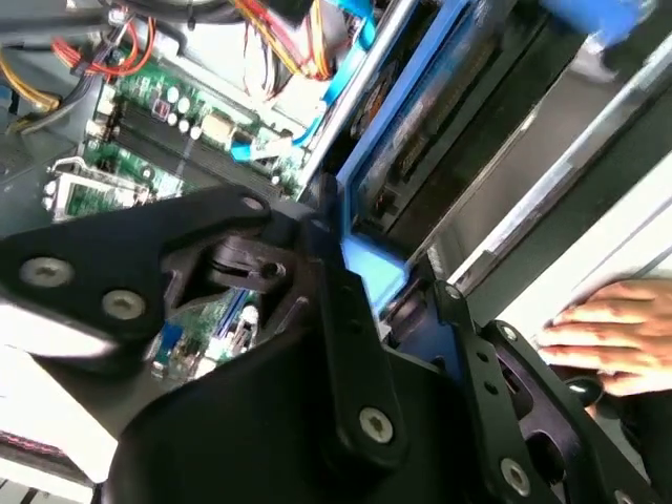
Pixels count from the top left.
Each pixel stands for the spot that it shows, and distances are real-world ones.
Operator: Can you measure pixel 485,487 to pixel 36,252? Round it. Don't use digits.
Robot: eight centimetres
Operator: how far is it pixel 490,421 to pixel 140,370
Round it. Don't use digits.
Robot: six centimetres
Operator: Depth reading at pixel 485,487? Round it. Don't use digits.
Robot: seven centimetres
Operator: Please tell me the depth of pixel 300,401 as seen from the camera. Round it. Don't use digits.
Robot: seven centimetres
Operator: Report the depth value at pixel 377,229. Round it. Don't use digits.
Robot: fourteen centimetres
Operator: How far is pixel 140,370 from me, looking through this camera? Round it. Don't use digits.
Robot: seven centimetres
